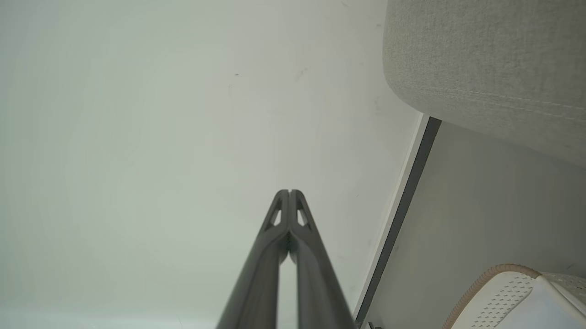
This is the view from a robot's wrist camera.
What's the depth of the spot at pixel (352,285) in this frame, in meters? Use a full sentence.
In this image, the depth of the spot at pixel (352,285) is roughly 0.933 meters.
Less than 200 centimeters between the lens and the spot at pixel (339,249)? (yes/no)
Yes
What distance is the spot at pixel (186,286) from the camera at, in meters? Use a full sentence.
Seen from the camera, the spot at pixel (186,286) lies at a depth of 0.881 meters.
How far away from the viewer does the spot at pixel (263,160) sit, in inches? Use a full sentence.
The depth of the spot at pixel (263,160) is 26.7 inches.
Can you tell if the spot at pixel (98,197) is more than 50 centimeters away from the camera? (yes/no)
Yes
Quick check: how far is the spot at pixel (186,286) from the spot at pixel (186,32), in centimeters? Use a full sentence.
The spot at pixel (186,32) lies at a distance from the spot at pixel (186,286) of about 88.0 centimeters.
